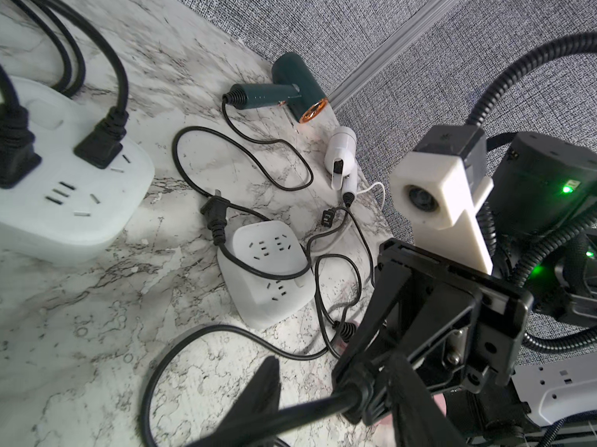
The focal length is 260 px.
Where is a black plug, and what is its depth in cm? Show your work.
Position in the image: (212, 210)
Endpoints: (211, 233), (217, 190)
Size in the image = √((217 − 211)² + (233 − 190)²) = 43 px
True size ≈ 4.3 cm
Distance from the camera = focal length × true size ÷ size in the image = 260 × 4.3 ÷ 43 = 26.0 cm
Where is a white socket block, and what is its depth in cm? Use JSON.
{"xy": [57, 219], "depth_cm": 14.6}
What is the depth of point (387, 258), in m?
0.171
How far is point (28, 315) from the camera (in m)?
0.142
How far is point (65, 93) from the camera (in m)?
0.204
